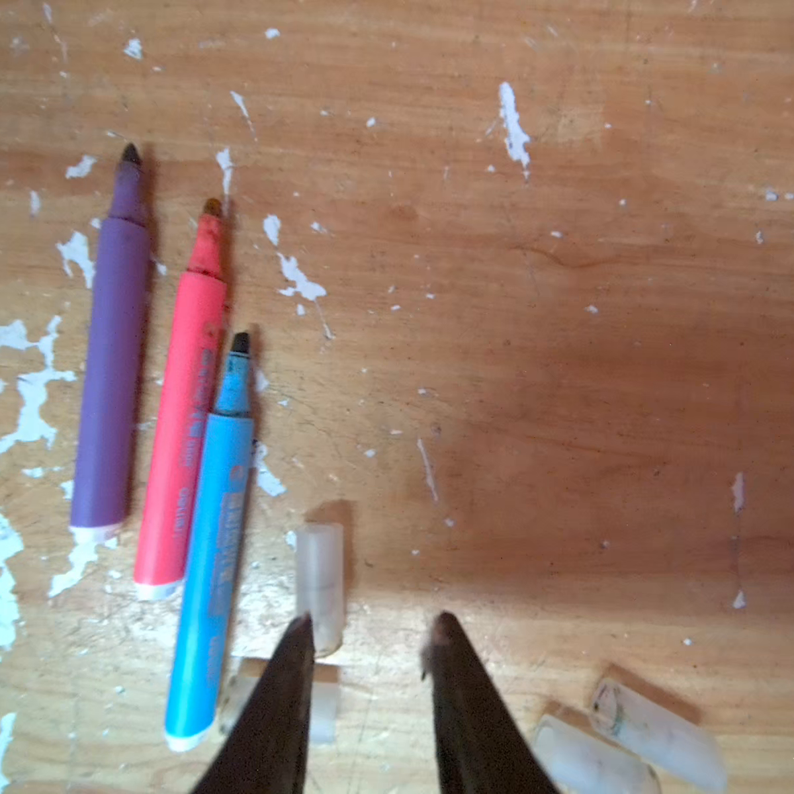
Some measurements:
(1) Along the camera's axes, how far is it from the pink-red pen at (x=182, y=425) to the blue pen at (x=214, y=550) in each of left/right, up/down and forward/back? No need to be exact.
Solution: 11 mm to the right / 36 mm down / 3 mm back
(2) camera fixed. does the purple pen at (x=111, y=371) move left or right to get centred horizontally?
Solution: right
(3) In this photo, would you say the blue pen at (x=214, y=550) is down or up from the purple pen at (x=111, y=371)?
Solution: down
